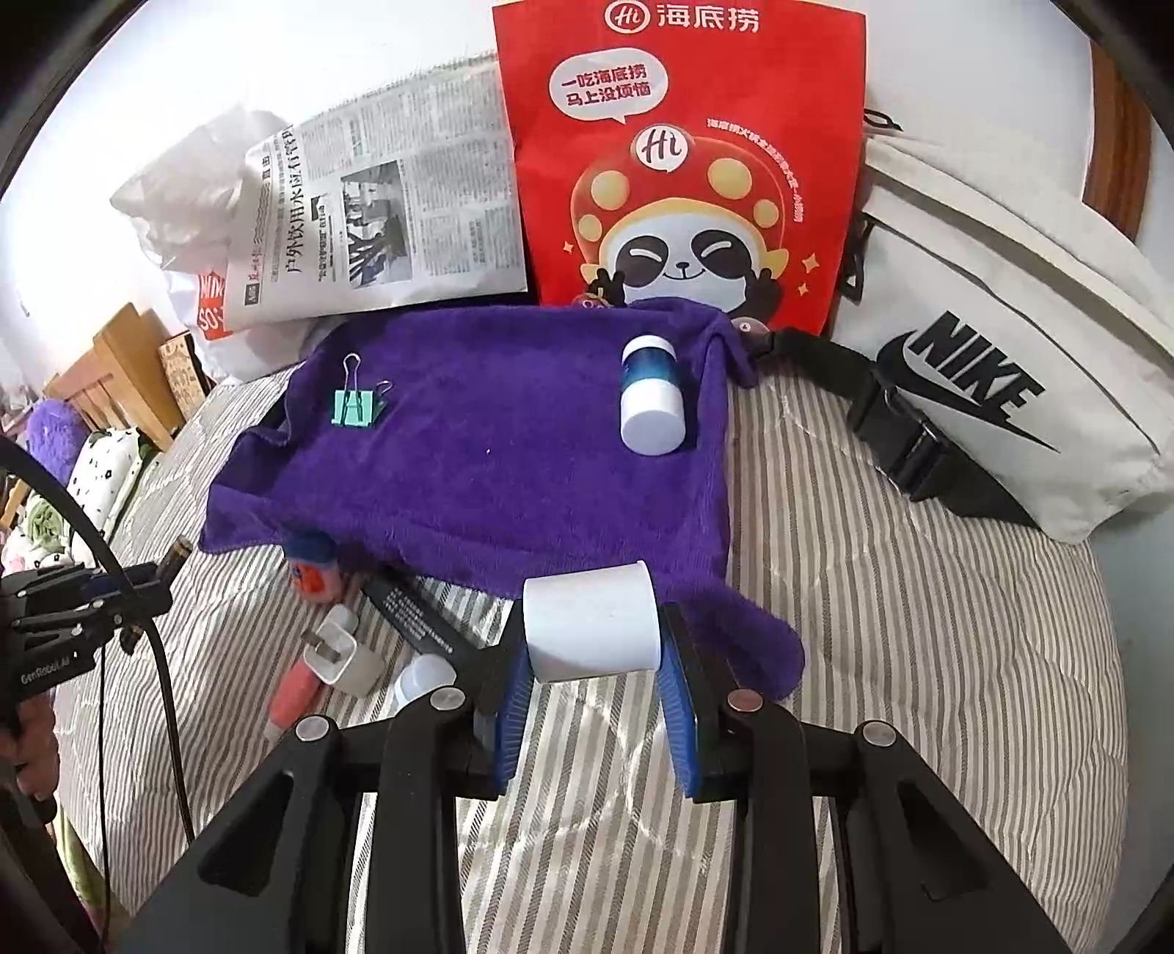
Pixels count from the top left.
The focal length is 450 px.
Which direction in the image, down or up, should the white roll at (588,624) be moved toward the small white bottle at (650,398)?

up

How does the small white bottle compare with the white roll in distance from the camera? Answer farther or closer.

farther

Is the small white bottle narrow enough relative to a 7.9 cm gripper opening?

yes

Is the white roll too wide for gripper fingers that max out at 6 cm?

no

